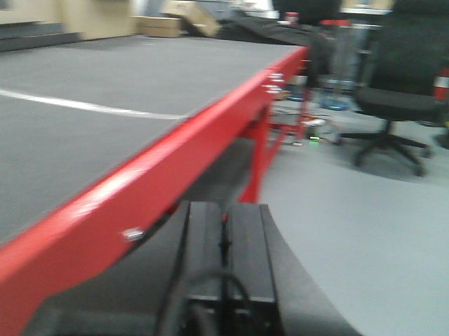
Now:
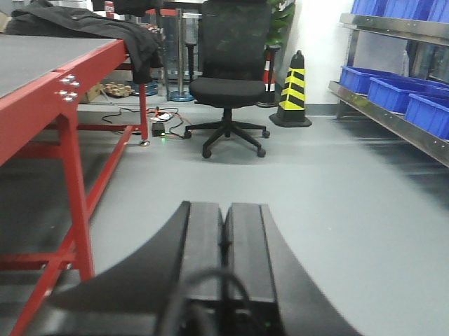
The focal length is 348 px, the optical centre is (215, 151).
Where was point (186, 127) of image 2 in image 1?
[340, 135]
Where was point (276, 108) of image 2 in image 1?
[444, 129]
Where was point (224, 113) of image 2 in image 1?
[385, 126]
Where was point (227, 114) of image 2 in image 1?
[387, 127]
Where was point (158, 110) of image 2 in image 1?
[311, 115]
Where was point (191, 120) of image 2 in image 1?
[342, 128]
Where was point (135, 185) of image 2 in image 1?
[285, 178]
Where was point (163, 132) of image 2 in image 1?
[314, 136]
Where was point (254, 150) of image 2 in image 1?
[411, 167]
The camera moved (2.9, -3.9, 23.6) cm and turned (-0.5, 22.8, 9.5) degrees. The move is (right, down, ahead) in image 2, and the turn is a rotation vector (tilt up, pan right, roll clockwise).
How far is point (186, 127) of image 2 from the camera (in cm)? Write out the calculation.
In image 1: (340, 135)
Lens distortion: small
With the camera's turn undone = (340, 135) rotated by (0.5, -22.8, -9.5) degrees = (193, 125)
Parallax in x = 193 − 186 = 7 px, too small to triangulate
Estimated depth ≈ 260.0 cm
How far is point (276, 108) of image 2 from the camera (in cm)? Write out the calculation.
In image 1: (444, 129)
Lens distortion: small
With the camera's turn undone = (444, 129) rotated by (0.5, -22.8, -9.5) degrees = (275, 108)
Parallax in x = 275 − 276 = -1 px, too small to triangulate
Estimated depth ≈ 342.1 cm
